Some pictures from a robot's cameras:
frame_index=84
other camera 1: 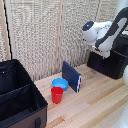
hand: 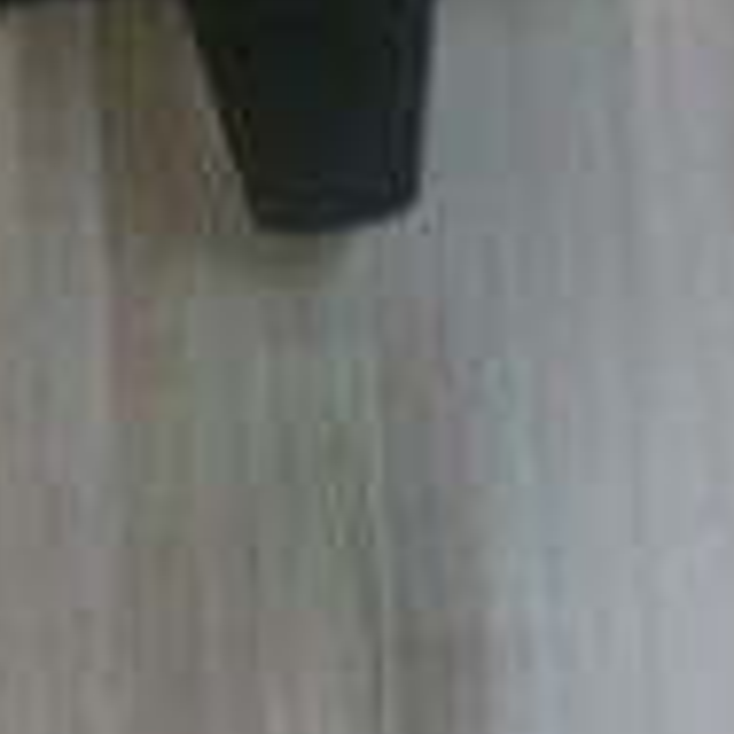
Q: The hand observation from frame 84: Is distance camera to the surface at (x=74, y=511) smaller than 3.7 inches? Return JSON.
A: {"estimate": false}
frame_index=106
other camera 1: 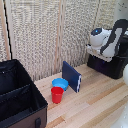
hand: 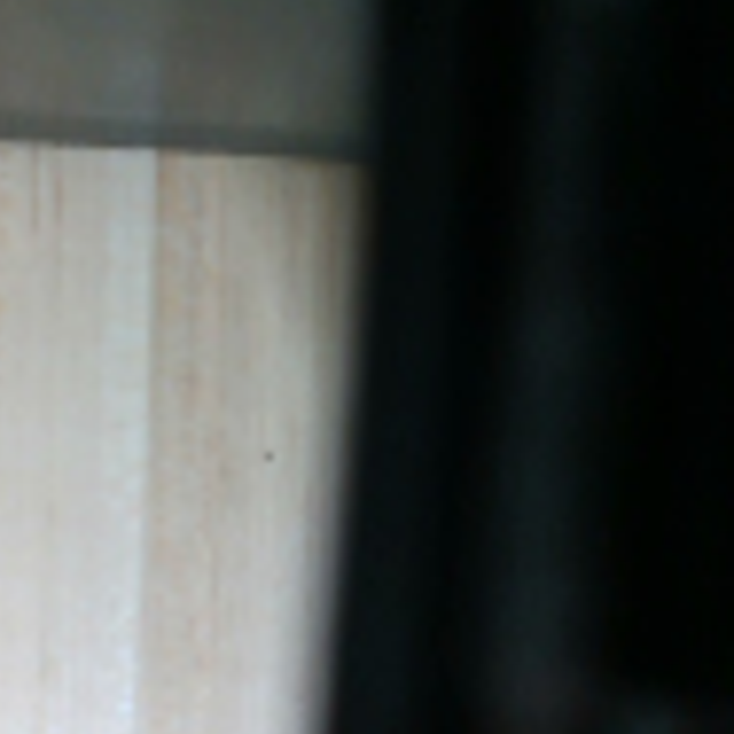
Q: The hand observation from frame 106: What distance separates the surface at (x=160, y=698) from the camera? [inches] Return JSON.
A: {"estimate_in": 6.7}
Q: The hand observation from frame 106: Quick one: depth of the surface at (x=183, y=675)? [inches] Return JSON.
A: {"estimate_in": 6.7}
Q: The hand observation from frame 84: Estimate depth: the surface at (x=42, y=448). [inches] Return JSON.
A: {"estimate_in": 8.8}
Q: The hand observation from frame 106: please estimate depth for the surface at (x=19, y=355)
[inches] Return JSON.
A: {"estimate_in": 6.6}
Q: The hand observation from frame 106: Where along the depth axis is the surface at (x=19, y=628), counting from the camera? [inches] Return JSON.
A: {"estimate_in": 6.7}
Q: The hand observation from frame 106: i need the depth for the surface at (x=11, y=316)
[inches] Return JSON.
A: {"estimate_in": 6.6}
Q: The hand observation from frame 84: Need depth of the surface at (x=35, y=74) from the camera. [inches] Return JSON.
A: {"estimate_in": 9.1}
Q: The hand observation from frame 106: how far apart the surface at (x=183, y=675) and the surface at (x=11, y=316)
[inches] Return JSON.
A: {"estimate_in": 2.2}
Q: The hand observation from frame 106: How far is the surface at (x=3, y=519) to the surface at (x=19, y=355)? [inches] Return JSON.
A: {"estimate_in": 0.9}
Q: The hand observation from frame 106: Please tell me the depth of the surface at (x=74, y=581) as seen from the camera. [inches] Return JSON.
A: {"estimate_in": 6.7}
